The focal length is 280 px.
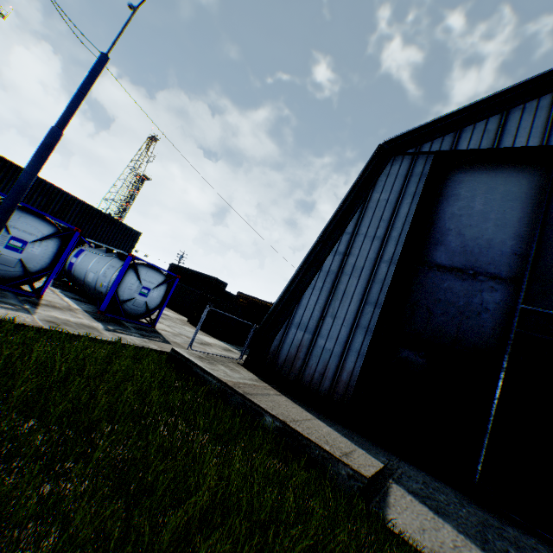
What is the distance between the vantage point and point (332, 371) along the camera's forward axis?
976cm

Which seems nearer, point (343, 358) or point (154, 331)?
point (343, 358)

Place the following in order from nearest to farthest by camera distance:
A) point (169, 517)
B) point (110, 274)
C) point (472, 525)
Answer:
point (169, 517)
point (472, 525)
point (110, 274)

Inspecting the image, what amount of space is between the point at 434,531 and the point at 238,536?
430cm

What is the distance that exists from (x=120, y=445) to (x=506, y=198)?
41.3ft

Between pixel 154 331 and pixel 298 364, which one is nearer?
pixel 298 364

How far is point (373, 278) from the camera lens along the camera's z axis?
33.6 feet

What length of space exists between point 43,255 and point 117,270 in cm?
301

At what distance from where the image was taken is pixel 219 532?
2.89m

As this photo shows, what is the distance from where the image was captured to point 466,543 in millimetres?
4969

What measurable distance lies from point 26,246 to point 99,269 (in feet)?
13.4

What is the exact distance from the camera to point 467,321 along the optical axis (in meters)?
8.71

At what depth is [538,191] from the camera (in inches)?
356

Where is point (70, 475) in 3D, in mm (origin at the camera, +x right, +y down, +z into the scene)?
(-2390, 2310, 3207)

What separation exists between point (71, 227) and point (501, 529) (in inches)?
607

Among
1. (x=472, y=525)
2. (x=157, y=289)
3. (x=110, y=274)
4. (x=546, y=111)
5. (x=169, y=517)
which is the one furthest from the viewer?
(x=157, y=289)

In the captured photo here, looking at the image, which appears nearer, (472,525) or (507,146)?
(472,525)

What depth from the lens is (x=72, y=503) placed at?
2.89m

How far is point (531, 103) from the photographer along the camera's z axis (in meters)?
9.70

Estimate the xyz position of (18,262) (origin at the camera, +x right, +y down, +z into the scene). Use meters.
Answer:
(-9.24, -0.51, 9.91)

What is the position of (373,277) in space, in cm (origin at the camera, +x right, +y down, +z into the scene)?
(361, 5, 1026)

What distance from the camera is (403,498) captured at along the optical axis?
18.8 feet

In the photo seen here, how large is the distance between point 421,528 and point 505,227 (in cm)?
892
